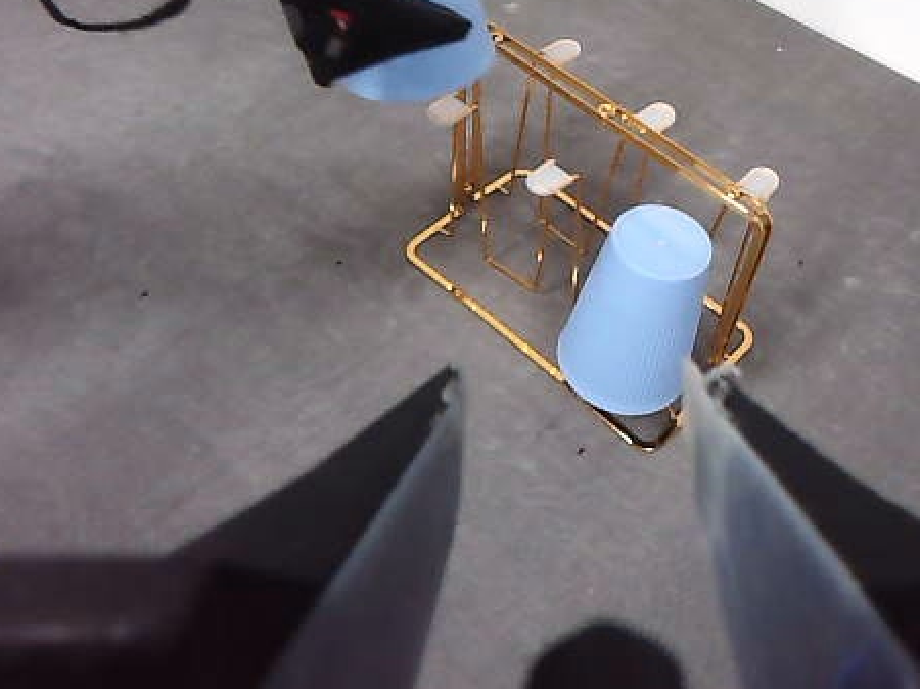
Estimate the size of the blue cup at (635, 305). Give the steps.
Physical span ≈ 12.4 cm
Opposite edges: (608, 409), (662, 205)
Apparent span = √((662 − 608)² + (409 − 205)²) = 211 px
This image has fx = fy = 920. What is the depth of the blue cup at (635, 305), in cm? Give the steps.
Distance = focal length × physical span / apparent span = 920 × 12.4 / 211 = 54.1 cm
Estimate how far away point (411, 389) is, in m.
0.575
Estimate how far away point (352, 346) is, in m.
0.589
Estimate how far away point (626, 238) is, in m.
0.487
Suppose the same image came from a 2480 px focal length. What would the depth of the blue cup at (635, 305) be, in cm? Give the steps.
Distance = focal length × physical span / apparent span = 2480 × 12.4 / 211 = 145.7 cm
